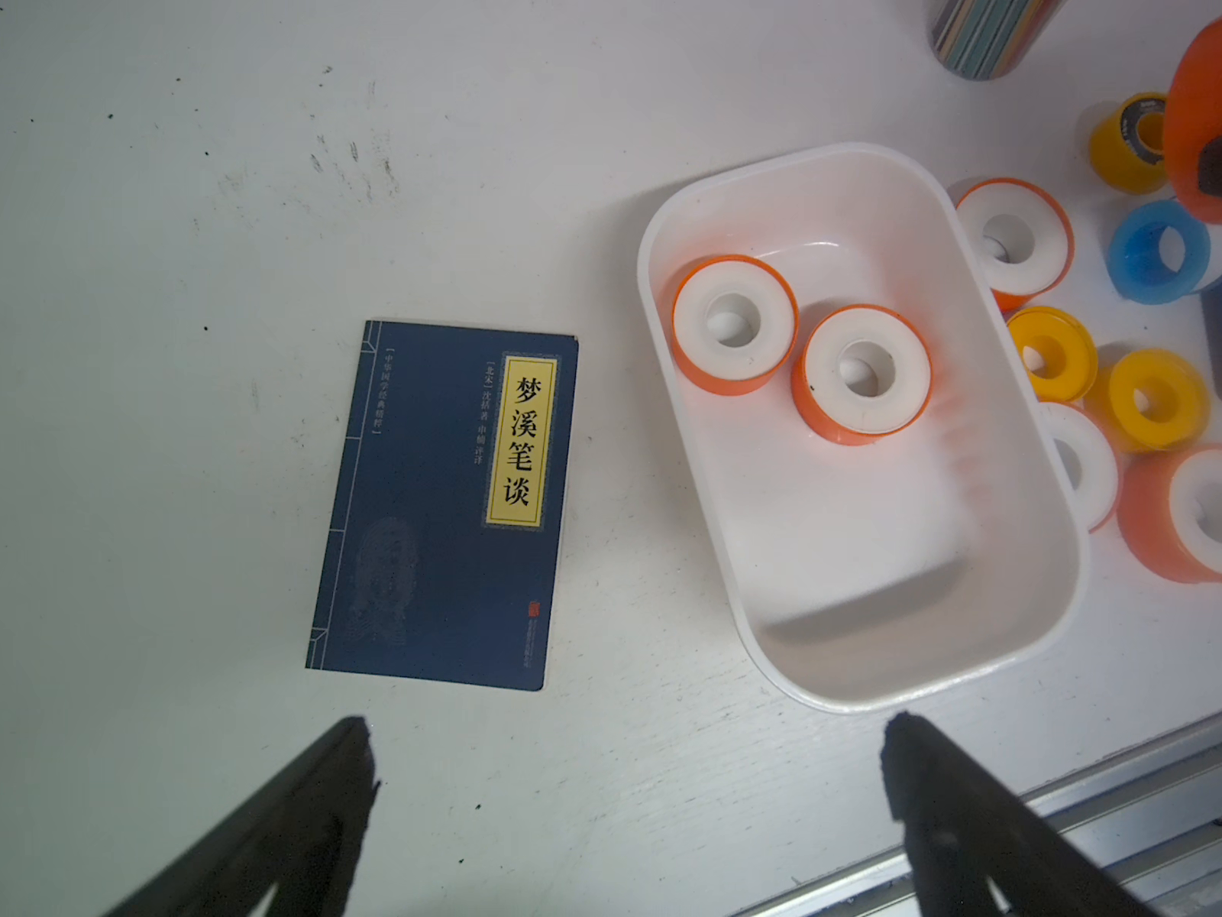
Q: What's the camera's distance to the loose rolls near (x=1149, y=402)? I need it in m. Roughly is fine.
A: 0.31 m
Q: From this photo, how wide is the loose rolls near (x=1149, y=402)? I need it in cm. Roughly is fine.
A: 6 cm
